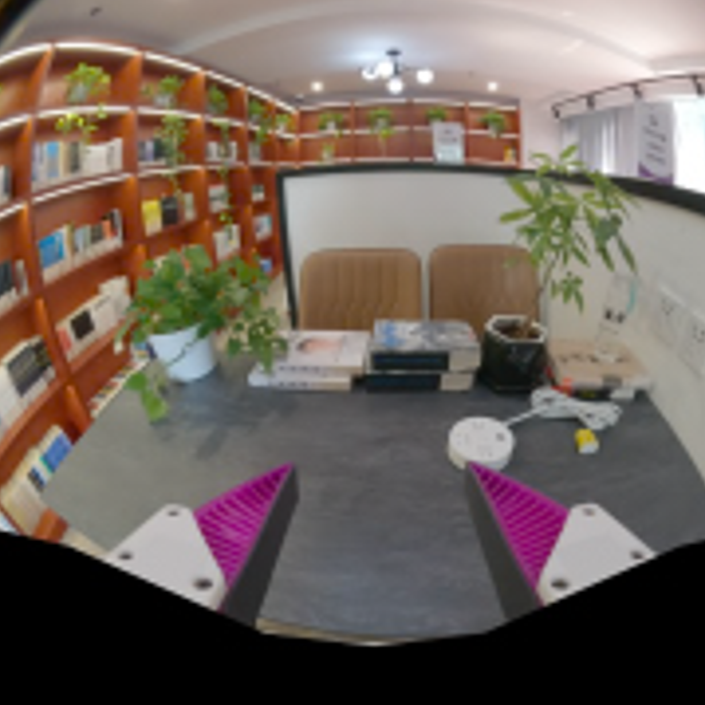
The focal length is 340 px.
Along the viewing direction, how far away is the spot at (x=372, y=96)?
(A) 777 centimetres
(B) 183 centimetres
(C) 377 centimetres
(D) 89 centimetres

C

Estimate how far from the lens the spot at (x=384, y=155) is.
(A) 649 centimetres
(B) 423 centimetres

B

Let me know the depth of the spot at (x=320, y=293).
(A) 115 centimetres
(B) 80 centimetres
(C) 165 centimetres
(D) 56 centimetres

A

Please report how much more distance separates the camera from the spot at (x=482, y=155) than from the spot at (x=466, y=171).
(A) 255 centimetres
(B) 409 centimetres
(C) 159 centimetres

A

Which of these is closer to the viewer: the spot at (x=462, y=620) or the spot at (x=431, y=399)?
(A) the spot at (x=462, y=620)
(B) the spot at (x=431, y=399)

A

